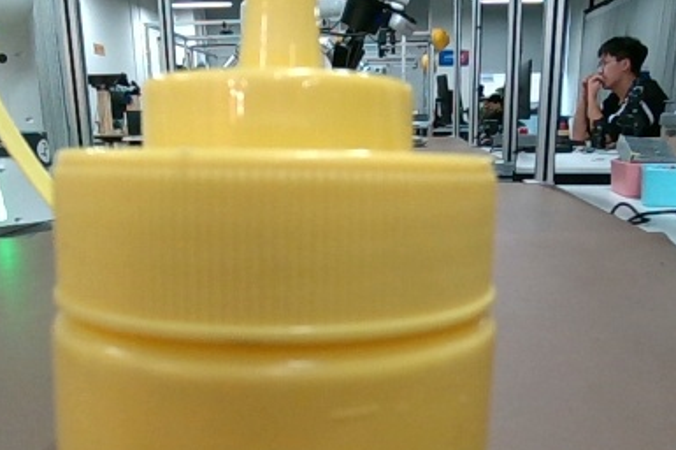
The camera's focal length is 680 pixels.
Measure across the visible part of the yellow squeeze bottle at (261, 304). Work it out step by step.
Physical span ≈ 5.2 cm
Endpoints: (58, 304), (489, 304)
Apparent span = 489 - 58 = 431 px
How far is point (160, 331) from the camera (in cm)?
7.3
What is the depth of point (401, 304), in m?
0.076
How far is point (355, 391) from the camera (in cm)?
7.4
